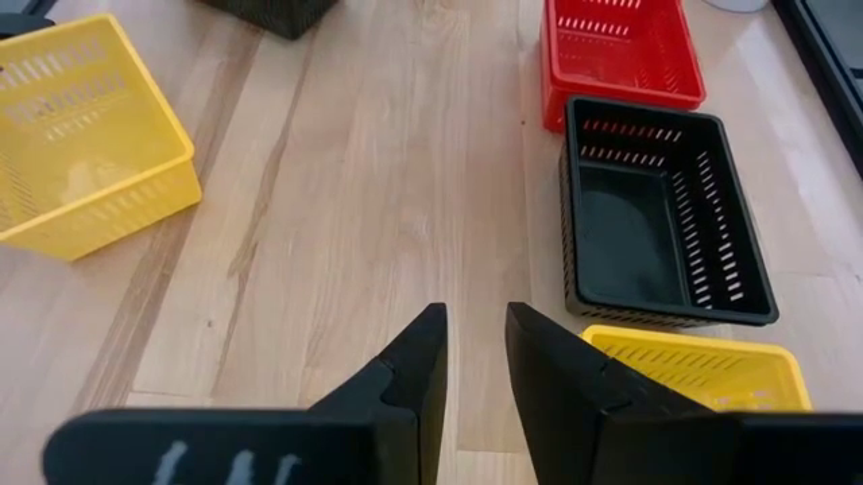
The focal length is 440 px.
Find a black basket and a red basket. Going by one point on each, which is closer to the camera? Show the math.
Black basket: pixel (664, 263), depth ≈ 30.8 cm
Red basket: pixel (618, 53), depth ≈ 40.9 cm
Depths: 30.8 < 40.9
Answer: black basket
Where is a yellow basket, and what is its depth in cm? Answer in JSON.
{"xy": [97, 170], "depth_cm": 30.2}
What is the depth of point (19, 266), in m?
0.267
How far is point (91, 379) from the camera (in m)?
0.241
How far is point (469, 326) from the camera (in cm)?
27.5
